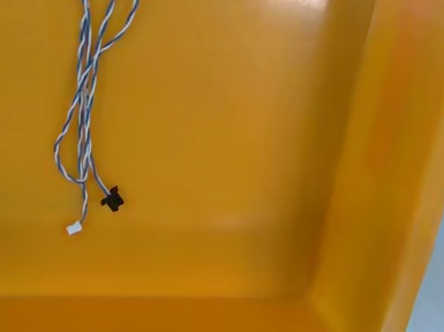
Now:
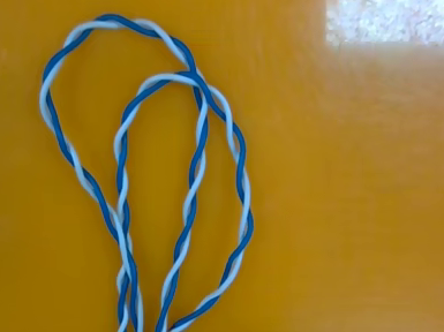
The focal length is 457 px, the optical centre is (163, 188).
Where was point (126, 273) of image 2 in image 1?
[85, 18]
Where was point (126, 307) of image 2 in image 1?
[84, 35]
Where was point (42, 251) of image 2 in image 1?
[51, 3]
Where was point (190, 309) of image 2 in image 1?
[111, 38]
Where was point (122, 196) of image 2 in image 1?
out of view
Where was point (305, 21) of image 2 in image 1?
out of view
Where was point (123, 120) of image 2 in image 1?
out of view
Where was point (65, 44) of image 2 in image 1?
out of view
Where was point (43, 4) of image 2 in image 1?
out of view
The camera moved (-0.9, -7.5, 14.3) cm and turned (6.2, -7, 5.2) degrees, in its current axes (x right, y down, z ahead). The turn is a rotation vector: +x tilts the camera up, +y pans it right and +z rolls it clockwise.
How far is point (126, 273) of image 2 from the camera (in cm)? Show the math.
Same point in image 1: (85, 18)
Lens distortion: small
With the camera's turn undone = (85, 18) rotated by (-6.2, 7, -5.2) degrees = (131, 79)
Shift in y = 79 − 273 = -194 px
Pixels from centre = 79 − 188 = -109 px
Depth = (focal length × move down − pixels from centre × move ahead) ÷ shift = (457 × (-7.5) − (-109) × 14.3) ÷ (-194) = (-3427.5 − (-1558.7)) ÷ (-194) = -1868.8 ÷ (-194) = 9.6 cm
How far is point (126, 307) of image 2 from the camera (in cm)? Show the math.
Same point in image 1: (84, 35)
Lens distortion: small
With the camera's turn undone = (84, 35) rotated by (-6.2, 7, -5.2) degrees = (131, 95)
Shift in y = 95 − 307 = -212 px
Pixels from centre = 95 − 188 = -93 px
Depth = (focal length × move down − pixels from centre × move ahead) ÷ shift = (457 × (-7.5) − (-93) × 14.3) ÷ (-212) = (-3427.5 − (-1329.9)) ÷ (-212) = -2097.6 ÷ (-212) = 9.9 cm
